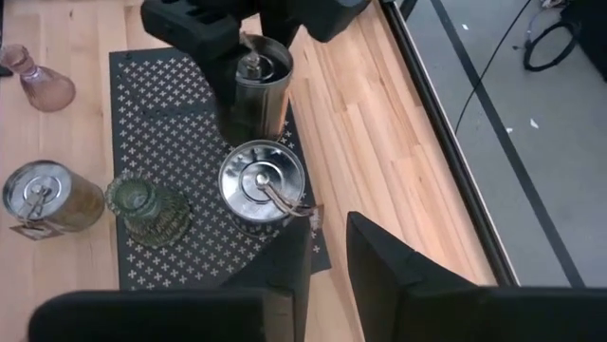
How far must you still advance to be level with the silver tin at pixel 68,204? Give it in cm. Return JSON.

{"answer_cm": 24.5}

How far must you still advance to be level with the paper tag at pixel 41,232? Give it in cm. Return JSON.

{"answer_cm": 24.1}

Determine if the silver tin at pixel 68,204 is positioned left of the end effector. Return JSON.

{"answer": true}

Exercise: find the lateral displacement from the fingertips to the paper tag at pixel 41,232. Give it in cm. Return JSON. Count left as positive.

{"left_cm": 34.3}

